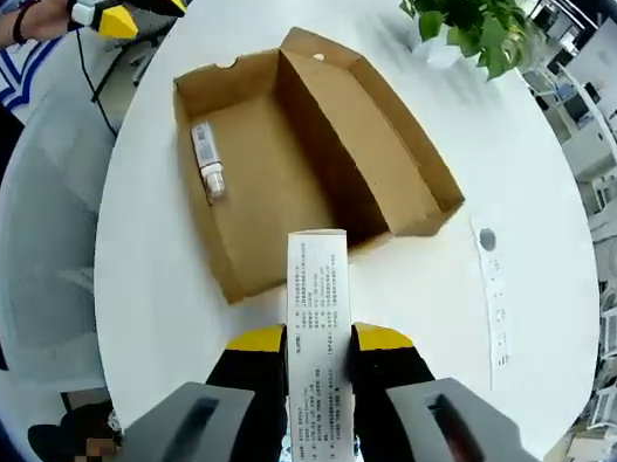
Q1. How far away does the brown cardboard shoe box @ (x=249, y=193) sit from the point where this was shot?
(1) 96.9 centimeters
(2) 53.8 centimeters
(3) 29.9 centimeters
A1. 3

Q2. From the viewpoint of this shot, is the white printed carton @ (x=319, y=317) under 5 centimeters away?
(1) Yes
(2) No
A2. 2

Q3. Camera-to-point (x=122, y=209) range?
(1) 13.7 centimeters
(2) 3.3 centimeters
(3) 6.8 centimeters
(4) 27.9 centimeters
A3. 4

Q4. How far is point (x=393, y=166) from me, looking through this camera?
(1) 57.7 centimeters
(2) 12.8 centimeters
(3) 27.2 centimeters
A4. 3

